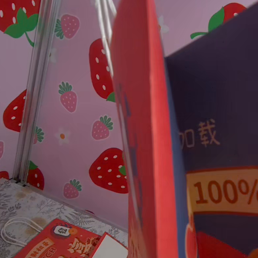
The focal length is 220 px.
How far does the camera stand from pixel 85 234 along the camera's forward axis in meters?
0.703

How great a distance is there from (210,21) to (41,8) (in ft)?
1.639

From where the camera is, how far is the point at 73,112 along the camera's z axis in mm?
822

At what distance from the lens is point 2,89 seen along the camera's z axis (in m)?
0.752

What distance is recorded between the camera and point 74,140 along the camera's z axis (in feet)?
2.748

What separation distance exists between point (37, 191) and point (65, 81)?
1.301ft

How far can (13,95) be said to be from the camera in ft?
2.607

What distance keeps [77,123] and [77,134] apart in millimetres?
37

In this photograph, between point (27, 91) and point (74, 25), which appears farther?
point (27, 91)

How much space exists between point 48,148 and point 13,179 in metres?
0.172

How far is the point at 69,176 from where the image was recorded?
86.9 centimetres

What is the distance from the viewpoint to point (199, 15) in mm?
627

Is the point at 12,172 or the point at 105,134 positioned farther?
the point at 12,172

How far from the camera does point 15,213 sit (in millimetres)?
729

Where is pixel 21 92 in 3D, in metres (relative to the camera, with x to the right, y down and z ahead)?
(-0.328, -0.101, 0.819)

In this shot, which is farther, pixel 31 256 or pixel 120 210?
pixel 120 210

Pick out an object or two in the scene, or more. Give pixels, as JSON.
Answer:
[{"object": "bag", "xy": [228, 108]}]

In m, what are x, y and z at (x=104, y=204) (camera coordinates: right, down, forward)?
(-0.087, 0.270, 0.840)
